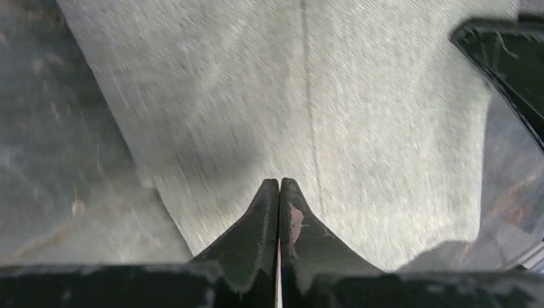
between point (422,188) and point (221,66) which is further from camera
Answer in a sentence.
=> Point (422,188) is further away.
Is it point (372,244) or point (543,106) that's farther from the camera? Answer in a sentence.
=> Point (372,244) is further away.
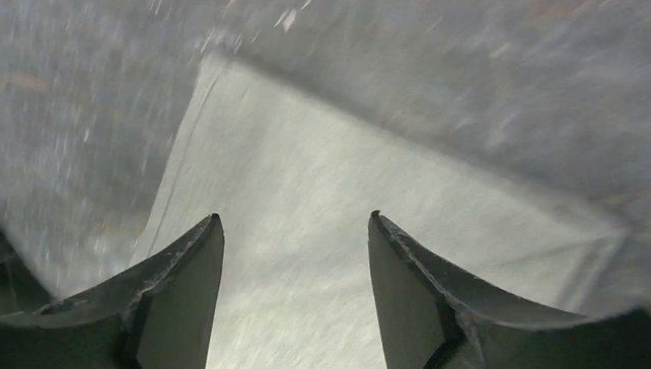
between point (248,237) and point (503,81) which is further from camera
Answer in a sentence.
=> Point (248,237) is further away.
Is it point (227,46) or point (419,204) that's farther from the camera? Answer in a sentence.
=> Point (227,46) is further away.
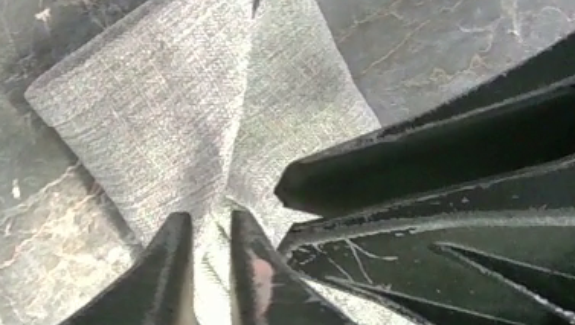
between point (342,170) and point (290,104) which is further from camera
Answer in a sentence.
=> Point (290,104) is further away.
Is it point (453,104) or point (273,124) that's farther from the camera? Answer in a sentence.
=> Point (273,124) is further away.
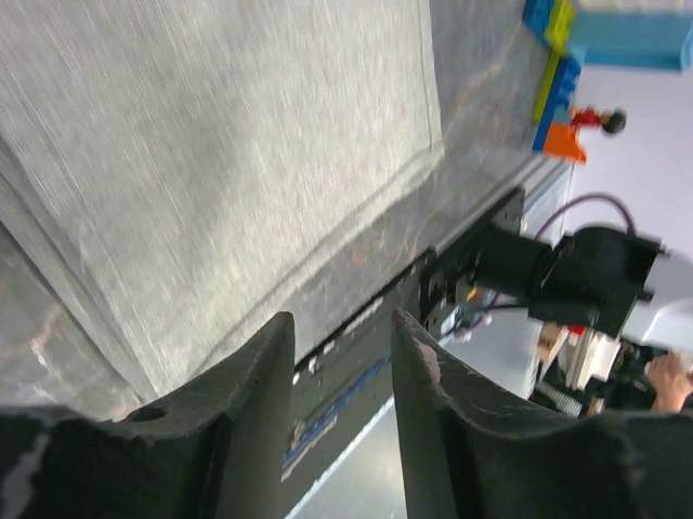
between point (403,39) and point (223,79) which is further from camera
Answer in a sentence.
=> Point (403,39) is further away.
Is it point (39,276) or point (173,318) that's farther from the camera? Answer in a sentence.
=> Point (173,318) is further away.
